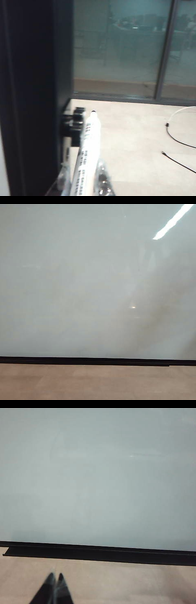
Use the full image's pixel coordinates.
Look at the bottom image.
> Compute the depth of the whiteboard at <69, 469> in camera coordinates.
roughly 52.0 cm
